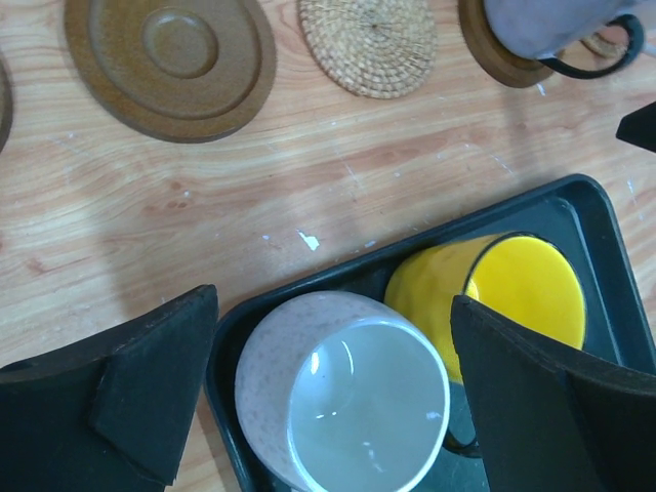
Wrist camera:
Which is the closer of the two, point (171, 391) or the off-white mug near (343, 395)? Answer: Point (171, 391).
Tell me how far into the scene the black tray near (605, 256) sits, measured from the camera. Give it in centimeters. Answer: About 34.0 centimeters.
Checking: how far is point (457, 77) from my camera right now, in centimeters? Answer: About 30.8 centimeters.
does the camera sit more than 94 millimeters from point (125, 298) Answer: Yes.
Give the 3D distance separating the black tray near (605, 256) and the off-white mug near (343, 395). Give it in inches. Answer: About 10.3 inches.
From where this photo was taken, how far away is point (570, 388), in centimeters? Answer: About 7.3 centimeters.
